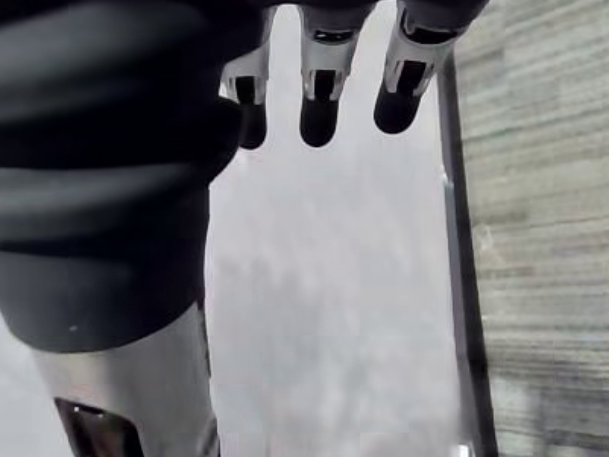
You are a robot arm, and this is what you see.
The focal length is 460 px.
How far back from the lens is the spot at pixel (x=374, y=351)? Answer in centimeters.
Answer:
roughly 43.3 cm
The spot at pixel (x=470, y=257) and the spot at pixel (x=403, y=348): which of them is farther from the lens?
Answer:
the spot at pixel (x=470, y=257)
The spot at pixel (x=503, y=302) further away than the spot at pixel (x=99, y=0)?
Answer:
yes
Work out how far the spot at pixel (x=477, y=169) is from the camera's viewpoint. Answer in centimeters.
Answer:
roughly 67.1 cm
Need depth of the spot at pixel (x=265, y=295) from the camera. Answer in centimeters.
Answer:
roughly 32.3 cm
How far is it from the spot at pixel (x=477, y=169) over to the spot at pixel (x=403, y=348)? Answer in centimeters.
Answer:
roughly 31.2 cm
